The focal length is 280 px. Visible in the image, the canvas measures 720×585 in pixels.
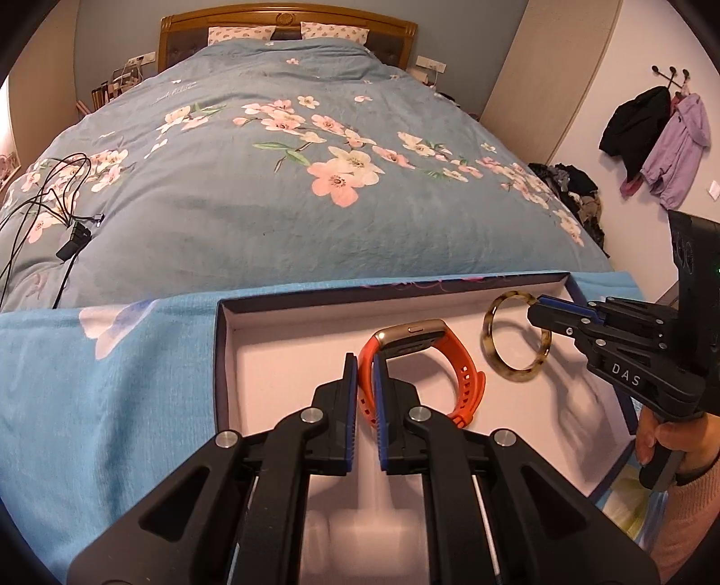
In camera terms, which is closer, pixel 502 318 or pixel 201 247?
pixel 502 318

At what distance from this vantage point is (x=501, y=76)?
160.5 cm

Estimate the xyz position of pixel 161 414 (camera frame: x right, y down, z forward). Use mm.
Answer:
(-106, 65, 106)

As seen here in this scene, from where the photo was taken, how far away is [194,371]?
0.415 feet

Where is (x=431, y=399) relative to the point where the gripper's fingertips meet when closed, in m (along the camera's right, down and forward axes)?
(0.039, 0.028, 0.017)

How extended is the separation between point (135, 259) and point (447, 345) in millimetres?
304

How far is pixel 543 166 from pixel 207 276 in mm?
1782

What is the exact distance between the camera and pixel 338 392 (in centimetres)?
9.3

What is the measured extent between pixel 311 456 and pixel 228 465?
0.023 metres

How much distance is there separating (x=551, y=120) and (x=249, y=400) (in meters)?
2.192

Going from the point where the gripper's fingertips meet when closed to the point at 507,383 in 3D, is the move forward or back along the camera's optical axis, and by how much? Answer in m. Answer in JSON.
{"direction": "forward", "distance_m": 0.033}

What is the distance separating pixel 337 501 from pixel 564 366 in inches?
8.01

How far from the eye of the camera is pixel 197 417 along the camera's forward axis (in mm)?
113

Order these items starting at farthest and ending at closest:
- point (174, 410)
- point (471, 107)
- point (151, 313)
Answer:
point (471, 107) > point (151, 313) > point (174, 410)

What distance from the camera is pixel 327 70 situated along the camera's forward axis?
1.020m

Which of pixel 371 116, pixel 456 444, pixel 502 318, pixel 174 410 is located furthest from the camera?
pixel 371 116

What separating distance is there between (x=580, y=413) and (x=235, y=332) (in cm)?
26.3

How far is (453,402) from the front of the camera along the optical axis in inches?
5.82

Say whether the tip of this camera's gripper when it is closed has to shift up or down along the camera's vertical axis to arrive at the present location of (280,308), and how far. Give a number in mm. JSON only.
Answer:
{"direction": "up", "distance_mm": 25}

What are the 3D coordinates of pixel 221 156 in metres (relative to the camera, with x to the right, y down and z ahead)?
(-0.192, -0.181, 0.308)

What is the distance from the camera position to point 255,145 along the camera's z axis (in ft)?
1.099

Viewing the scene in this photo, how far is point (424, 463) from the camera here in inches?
2.54

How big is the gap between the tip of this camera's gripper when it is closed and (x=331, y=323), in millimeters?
39

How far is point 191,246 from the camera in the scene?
250mm

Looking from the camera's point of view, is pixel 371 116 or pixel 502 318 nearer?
pixel 502 318

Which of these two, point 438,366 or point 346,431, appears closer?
point 346,431

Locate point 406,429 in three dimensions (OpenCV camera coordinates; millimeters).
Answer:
(13, 42, 76)
